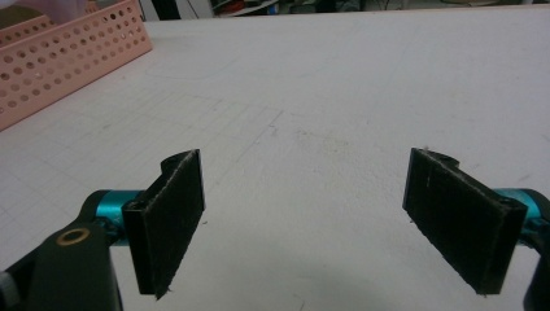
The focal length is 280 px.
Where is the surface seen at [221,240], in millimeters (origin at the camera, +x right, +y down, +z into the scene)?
(-32, 51, 167)

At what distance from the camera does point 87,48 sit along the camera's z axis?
41.0 cm

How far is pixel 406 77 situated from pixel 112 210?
26.3cm

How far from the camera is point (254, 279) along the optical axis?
0.14m

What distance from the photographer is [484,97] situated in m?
0.22

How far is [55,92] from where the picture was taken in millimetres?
393

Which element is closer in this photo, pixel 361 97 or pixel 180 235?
pixel 180 235

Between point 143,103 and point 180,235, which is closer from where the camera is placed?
point 180,235

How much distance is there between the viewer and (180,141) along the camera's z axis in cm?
25.4

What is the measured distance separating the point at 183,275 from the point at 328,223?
0.281ft

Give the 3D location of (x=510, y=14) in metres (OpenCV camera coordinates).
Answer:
(0.264, -0.157, 0.314)

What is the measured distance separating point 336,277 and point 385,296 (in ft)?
0.07

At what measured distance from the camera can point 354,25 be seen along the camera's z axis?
0.39 metres

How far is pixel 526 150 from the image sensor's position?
172 mm

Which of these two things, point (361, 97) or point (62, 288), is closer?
point (62, 288)

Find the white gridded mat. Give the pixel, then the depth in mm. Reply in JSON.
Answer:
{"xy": [337, 97], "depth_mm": 257}

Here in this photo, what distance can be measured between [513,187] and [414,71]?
14.4cm

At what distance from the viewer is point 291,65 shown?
33.0 centimetres

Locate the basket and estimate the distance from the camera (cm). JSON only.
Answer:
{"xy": [65, 61], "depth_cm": 39.2}
